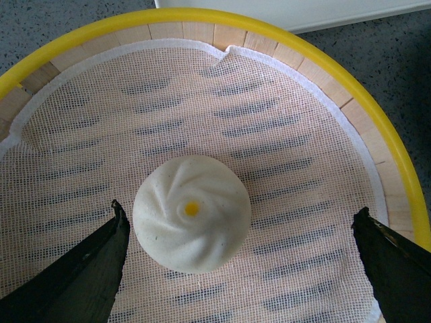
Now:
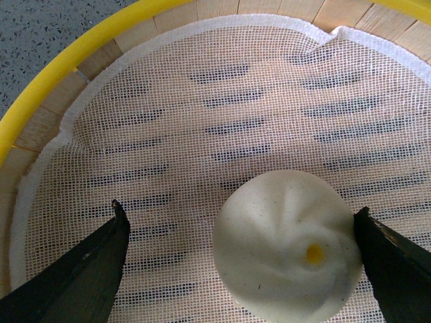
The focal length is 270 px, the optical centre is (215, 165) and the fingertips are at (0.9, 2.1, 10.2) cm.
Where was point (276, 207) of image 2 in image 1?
[169, 179]
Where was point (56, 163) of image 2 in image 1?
[8, 161]
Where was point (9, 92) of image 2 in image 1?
out of view
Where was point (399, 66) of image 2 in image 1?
[280, 73]
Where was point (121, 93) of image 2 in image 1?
[63, 104]
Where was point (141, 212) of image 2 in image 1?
[82, 199]
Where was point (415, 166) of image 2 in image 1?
[304, 151]
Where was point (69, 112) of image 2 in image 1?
[17, 118]
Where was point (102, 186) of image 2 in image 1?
[50, 180]
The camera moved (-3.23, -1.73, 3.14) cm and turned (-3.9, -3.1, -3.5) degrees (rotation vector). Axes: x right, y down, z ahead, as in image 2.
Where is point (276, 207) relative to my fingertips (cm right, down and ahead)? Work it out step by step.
Match in image 1: (169, 179)
Lens distortion: small
Corrected for the turn = (169, 179) rotated by (3.9, 3.1, 3.5) degrees = (184, 158)
Shift in x = 184 - 276 = -92 px
Pixels from centre = 184 - 215 = -31 px
Depth = (focal length * move right - pixels from centre * move ahead) / shift = (270 * (-3.23) - (-31) * 3.14) / (-92) = (-872.1 - (-97.34)) / (-92) = -774.76 / (-92) = 8.4 cm
Right of the camera = (x - centre x) * depth / focal length = (276 - 215) * 8.4 / 270 = 1.9 cm
Down from the camera = (y - centre y) * depth / focal length = (207 - 165) * 8.4 / 270 = 1.3 cm
Offset = (right, down, depth) - fingertips = (1.9, 1.3, 8.4) - (0.9, 2.1, 10.2) = (1.0, -0.8, -1.8) cm
Would closing now pinch that exact spot? maybe
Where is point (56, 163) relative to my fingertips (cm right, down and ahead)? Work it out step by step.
Match in image 1: (8, 161)
Lens distortion: small
Corrected for the turn = (8, 161) rotated by (3.9, 3.1, 3.5) degrees = (31, 131)
Shift in y = 131 - 163 = -32 px
Pixels from centre = 131 - 165 = -34 px
Depth = (focal length * move down - pixels from centre * move ahead) / shift = (270 * (-1.73) - (-34) * 3.14) / (-32) = (-467.1 - (-106.76)) / (-32) = -360.34 / (-32) = 11.3 cm
Right of the camera = (x - centre x) * depth / focal length = (56 - 215) * 11.3 / 270 = -6.7 cm
Down from the camera = (y - centre y) * depth / focal length = (163 - 165) * 11.3 / 270 = -0.1 cm
Offset = (right, down, depth) - fingertips = (-6.7, -0.1, 11.3) - (0.9, 2.1, 10.2) = (-7.6, -2.2, 1.1) cm
Would closing now pinch that exact spot? no
